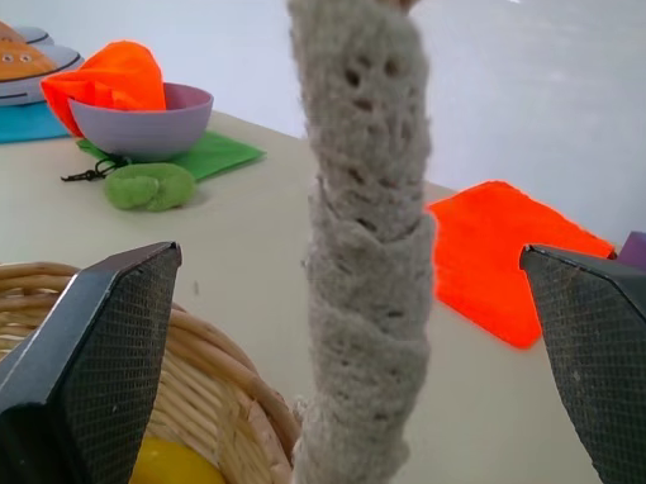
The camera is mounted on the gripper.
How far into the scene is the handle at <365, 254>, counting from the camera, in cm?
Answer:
About 6.5 centimetres from the camera.
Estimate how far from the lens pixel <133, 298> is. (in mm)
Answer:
77 millimetres or so.
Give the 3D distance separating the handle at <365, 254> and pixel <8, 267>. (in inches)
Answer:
Straight line: 5.6 inches.
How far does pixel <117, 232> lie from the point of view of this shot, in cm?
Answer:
Around 36.6 centimetres.
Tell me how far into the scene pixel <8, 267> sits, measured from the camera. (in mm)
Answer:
158 millimetres, roughly.
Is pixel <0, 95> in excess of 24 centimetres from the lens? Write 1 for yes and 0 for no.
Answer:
1
